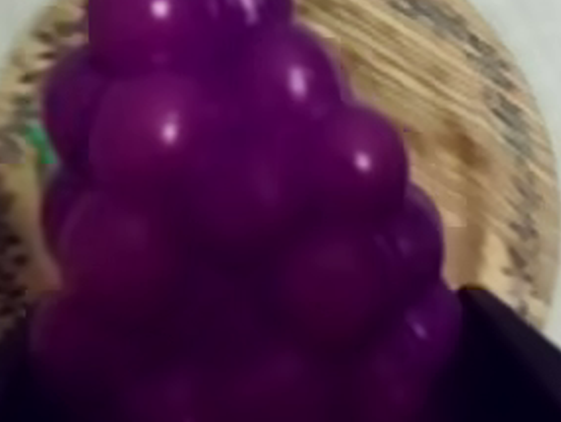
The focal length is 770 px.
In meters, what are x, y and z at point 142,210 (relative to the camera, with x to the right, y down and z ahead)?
(-0.018, 0.000, 0.099)

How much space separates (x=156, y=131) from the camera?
0.098 meters

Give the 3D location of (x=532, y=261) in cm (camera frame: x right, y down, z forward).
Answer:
(14.7, 3.0, 42.8)

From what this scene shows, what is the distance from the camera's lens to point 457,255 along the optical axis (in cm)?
42.3

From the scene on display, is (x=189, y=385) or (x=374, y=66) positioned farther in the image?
(x=374, y=66)

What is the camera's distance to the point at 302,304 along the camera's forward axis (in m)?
0.101

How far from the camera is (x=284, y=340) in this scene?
4.04 inches

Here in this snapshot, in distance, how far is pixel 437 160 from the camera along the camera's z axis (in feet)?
1.403

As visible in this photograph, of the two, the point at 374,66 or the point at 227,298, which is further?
the point at 374,66

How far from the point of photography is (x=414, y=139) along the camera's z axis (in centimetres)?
42.7

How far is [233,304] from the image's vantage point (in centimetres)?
10.2

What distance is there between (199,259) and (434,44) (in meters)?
0.355

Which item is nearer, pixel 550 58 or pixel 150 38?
pixel 150 38

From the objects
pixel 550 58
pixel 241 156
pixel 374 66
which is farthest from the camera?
pixel 550 58

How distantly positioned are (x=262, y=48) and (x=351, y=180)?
23mm

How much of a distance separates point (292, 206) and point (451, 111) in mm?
346

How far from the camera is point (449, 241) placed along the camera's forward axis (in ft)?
1.390

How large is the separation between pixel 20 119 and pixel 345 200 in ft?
0.996

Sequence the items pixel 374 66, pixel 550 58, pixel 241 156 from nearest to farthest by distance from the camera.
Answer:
pixel 241 156 < pixel 374 66 < pixel 550 58

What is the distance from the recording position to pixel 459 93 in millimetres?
428

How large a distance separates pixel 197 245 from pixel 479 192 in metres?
0.351

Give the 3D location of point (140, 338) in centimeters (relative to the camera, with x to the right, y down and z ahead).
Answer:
(-1.9, 1.7, 10.1)
